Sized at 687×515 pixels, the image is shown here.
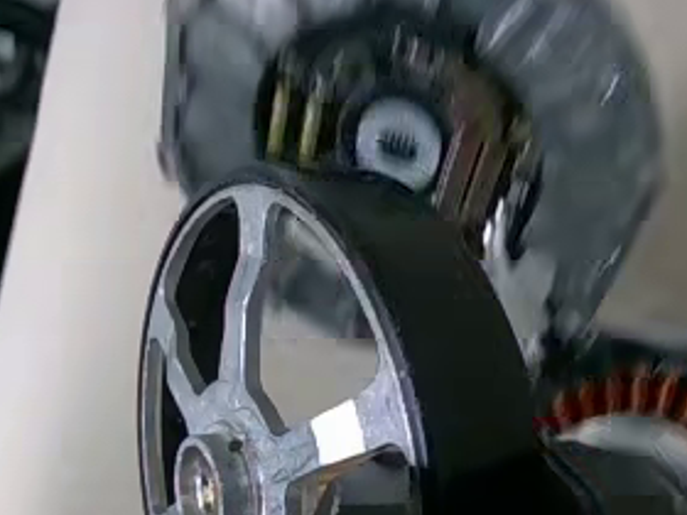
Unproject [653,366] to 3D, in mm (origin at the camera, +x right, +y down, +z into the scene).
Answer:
(55, 19, 168)

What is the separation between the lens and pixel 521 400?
0.097 meters

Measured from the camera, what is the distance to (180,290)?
16.0cm

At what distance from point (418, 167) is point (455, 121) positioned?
0.012 meters

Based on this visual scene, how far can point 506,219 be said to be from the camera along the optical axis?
172mm

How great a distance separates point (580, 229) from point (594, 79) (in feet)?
0.087

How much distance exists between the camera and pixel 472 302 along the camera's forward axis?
0.101 meters

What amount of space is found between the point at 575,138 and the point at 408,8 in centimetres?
3.3

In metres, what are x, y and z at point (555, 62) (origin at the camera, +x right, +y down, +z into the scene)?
(0.033, -0.029, 0.152)

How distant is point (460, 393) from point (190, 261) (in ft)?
0.242

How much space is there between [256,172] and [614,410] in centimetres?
8.3

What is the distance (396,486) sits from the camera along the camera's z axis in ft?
0.280

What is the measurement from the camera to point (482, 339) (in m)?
0.099

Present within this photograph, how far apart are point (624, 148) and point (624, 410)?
4.8 cm

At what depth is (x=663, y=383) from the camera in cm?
16.5

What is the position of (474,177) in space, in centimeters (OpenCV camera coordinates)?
(2.3, -1.3, 17.1)

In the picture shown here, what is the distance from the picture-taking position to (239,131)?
0.179 m

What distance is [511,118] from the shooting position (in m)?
0.162
